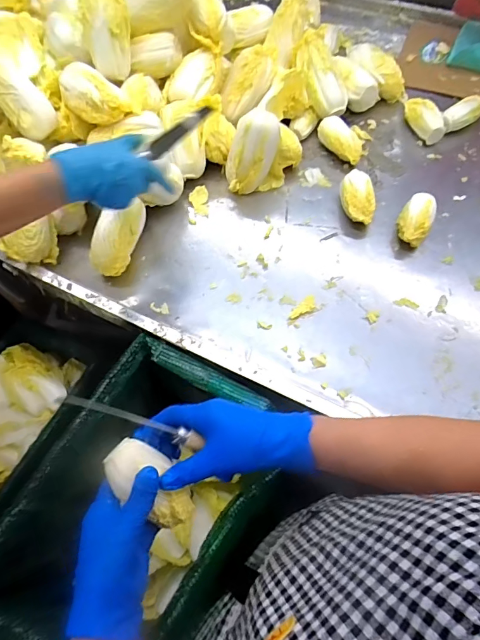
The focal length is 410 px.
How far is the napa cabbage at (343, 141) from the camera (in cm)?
81.0
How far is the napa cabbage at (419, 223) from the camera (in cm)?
69.7
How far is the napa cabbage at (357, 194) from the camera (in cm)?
72.5
